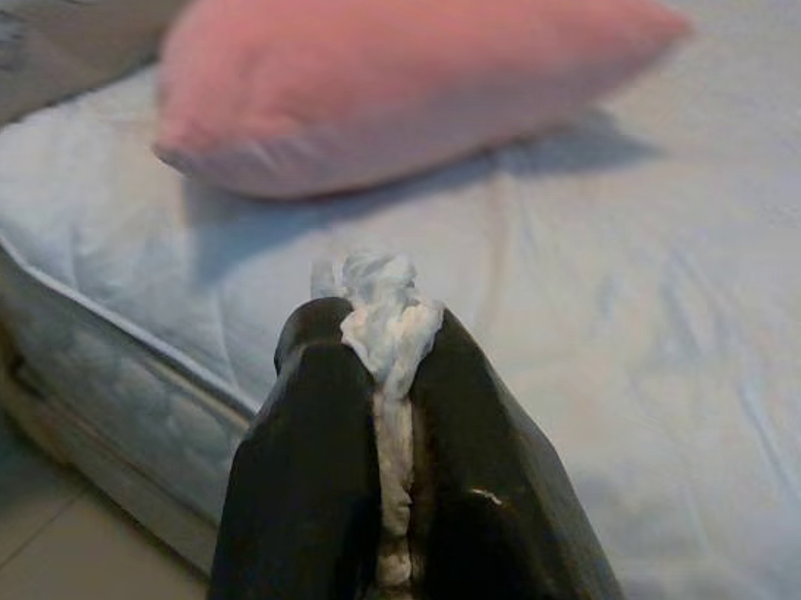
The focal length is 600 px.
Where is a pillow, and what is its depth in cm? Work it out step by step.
Location: (407, 56)
Edges: (159, 102), (687, 19)
Size in pixels = sqrt((687 - 159)^2 + (102 - 19)^2) = 534 px
Actual size: about 38.5 cm
Distance from the camera = focal length * actual size / size in pixels = 600 * 38.5 / 534 = 43.3 cm
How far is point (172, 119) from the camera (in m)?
0.407
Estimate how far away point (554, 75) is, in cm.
43.6
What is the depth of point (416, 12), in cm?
44.9
